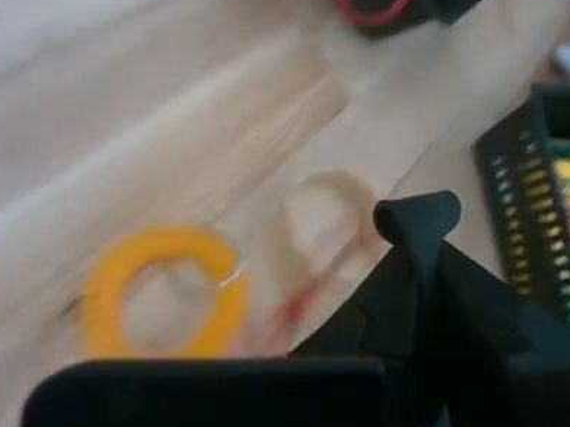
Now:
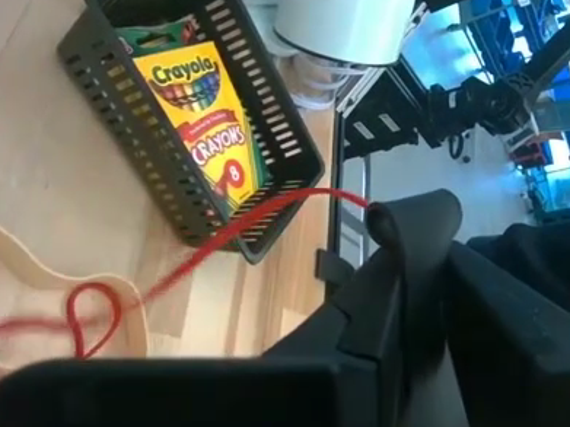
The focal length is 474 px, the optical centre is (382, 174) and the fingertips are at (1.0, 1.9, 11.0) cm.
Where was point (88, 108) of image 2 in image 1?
[480, 200]
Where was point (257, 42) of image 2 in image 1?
out of view
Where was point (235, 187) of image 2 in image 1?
out of view
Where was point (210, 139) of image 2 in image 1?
out of view
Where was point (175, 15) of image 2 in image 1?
out of view
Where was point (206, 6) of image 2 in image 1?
out of view
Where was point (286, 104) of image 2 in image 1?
out of view
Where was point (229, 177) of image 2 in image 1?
out of view
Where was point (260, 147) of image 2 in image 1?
out of view
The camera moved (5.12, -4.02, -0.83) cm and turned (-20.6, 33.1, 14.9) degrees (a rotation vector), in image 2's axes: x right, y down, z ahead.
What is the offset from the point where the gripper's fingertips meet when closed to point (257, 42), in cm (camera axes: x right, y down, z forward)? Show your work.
Same point in image 1: out of view, so can't triangulate
Depth by eye: about 30.9 cm
Right of the camera = (x - centre x) * depth / focal length = (257 - 382) * 30.9 / 474 = -8.1 cm
Down from the camera = (y - centre y) * depth / focal length = (42 - 174) * 30.9 / 474 = -8.6 cm
From the fingertips = (right, down, depth) - fingertips = (-8.1, -8.6, 30.9) - (1.0, 1.9, 11.0) = (-9.1, -10.5, 19.9) cm
Between the fingers? no
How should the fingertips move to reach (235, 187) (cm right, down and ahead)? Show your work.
Same point in image 1: out of view, so can't triangulate
Depth by eye: about 28.6 cm
Right of the camera = (x - centre x) * depth / focal length = (235 - 382) * 28.6 / 474 = -8.9 cm
Down from the camera = (y - centre y) * depth / focal length = (187 - 174) * 28.6 / 474 = 0.8 cm
From the fingertips = (right, down, depth) - fingertips = (-8.9, 0.8, 28.6) - (1.0, 1.9, 11.0) = (-9.9, -1.1, 17.6) cm
Between the fingers? no
